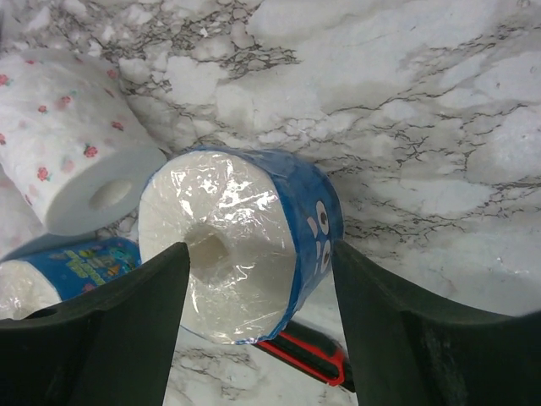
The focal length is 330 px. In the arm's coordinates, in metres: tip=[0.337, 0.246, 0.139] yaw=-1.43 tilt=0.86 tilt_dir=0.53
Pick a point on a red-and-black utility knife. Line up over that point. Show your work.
Red-and-black utility knife: pixel (303, 347)
Where the gripper would land: (275, 241)
Offset right in the image ≈ -0.017 m (measured in the arm's xy plane; from this camera angle, the point appears right of the landing spot)
Offset up in the image ≈ -0.104 m
Image right, in the arm's axes = (cos(yaw), sin(yaw)) = (cos(-1.43), sin(-1.43)) = (0.140, -0.990)
Image up, in the arm's axes = (-sin(yaw), cos(yaw)) = (0.990, 0.140)
Move = offset right · image right + offset up · image up = -0.017 · (0.140, -0.990) + (-0.104) · (0.990, 0.140) = (-0.105, 0.002) m
New position = tip + move = (0.337, 0.246) + (-0.105, 0.002) = (0.232, 0.248) m
Distance to move = √((-0.105)² + 0.002²) = 0.105 m
Already lined up (within 0.02 m)? 0.105 ≥ 0.02, so no
